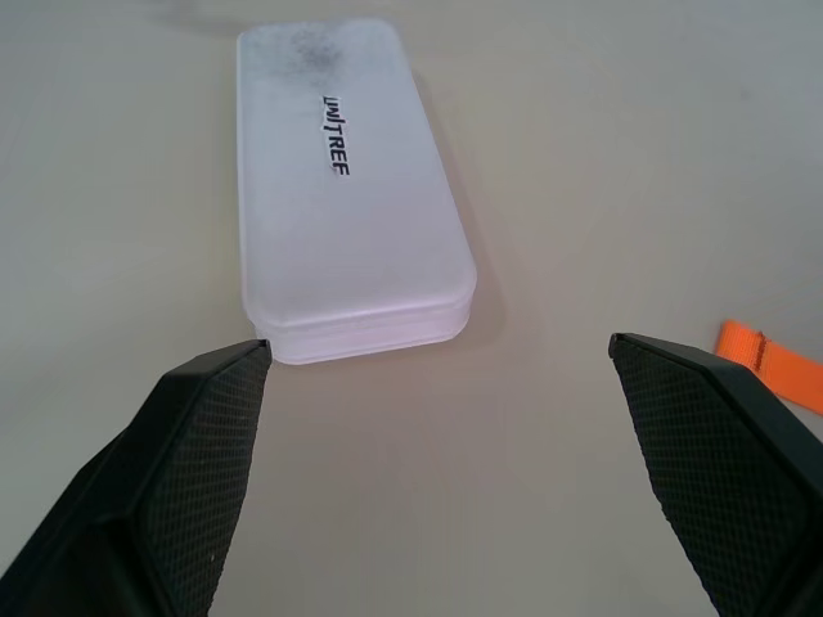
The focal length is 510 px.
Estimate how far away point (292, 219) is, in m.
0.173
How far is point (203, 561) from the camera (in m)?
0.068
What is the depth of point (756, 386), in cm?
7.0
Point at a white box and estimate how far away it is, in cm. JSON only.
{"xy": [358, 264], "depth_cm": 16.6}
